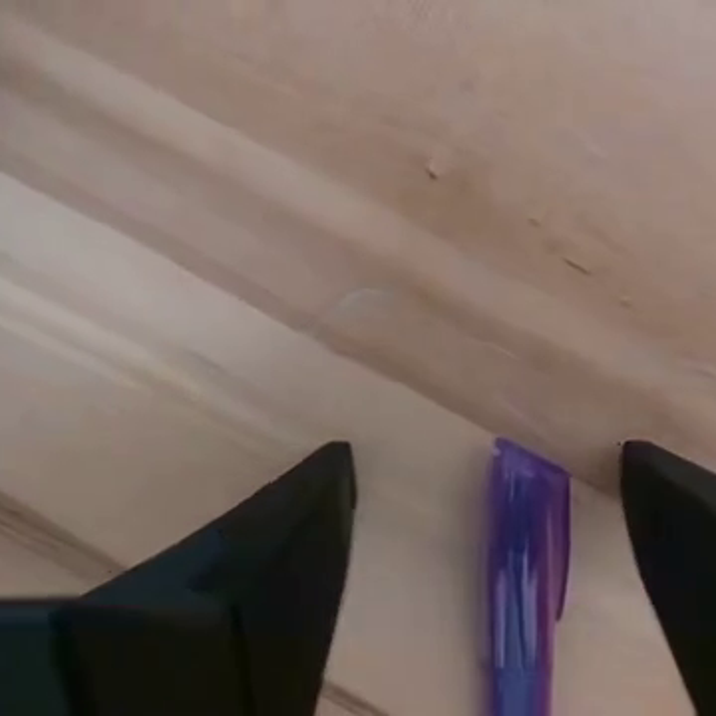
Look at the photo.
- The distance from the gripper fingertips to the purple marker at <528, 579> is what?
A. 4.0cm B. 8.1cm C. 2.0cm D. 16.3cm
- C
